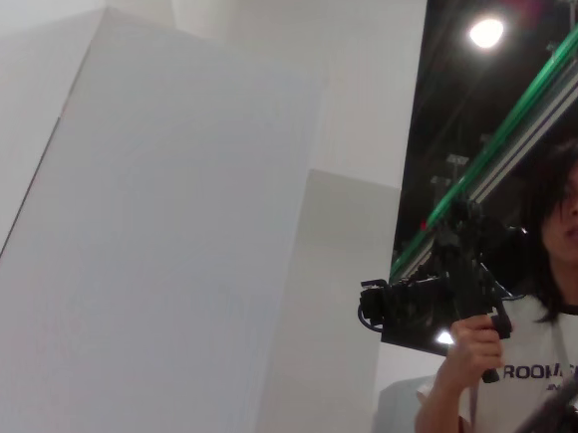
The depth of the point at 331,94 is 2.47 metres.
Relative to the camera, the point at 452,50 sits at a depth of 4.39 metres.
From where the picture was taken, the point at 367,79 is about 2.54 metres away.
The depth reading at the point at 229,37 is 2.48 metres.
